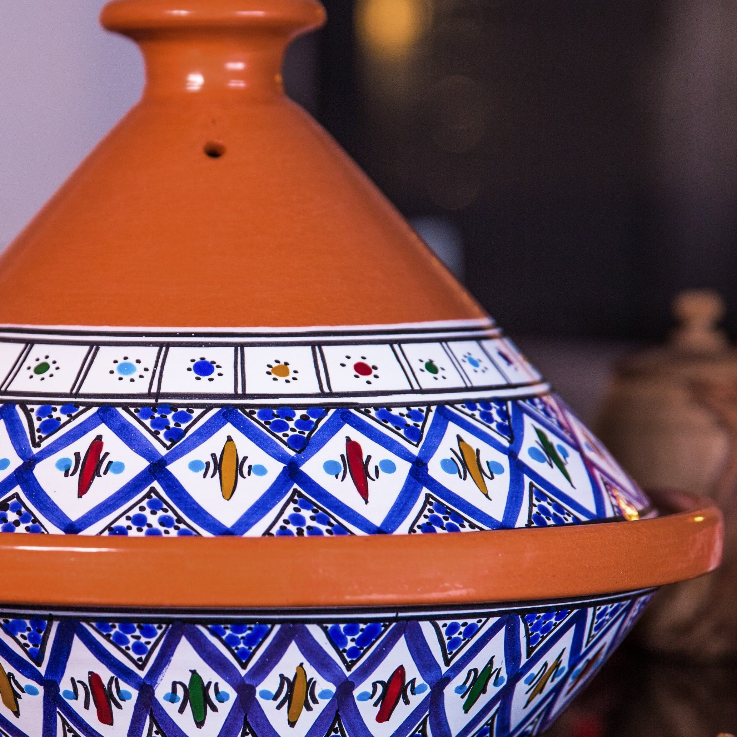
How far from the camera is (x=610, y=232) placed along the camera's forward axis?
3587mm

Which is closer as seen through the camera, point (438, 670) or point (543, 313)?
point (438, 670)

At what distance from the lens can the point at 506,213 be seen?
3687 millimetres

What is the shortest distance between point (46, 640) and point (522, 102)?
128 inches

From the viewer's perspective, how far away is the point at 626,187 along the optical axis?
3564 millimetres

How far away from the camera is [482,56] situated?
145 inches

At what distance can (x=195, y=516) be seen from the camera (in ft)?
1.60

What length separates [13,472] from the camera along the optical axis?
50cm

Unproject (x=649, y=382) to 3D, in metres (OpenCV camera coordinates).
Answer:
(0.14, 0.01, 0.86)

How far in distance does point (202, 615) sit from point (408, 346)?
0.40ft

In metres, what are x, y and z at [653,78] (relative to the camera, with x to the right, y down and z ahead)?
(0.57, -0.58, 3.52)

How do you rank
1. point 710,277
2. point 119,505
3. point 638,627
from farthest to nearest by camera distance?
point 710,277, point 638,627, point 119,505

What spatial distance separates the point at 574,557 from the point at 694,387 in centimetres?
35

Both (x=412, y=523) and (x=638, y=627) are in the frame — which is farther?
(x=638, y=627)

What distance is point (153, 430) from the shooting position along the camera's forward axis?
20.0 inches

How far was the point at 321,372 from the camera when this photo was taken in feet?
1.74

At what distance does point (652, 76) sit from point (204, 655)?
3.16 meters

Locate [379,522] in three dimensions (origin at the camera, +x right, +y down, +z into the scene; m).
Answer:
(0.00, 0.04, 0.50)

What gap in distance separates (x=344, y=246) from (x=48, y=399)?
4.6 inches

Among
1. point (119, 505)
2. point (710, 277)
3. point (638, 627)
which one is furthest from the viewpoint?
point (710, 277)

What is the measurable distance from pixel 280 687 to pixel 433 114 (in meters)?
3.35

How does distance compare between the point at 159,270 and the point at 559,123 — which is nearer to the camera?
the point at 159,270

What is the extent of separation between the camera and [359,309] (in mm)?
556
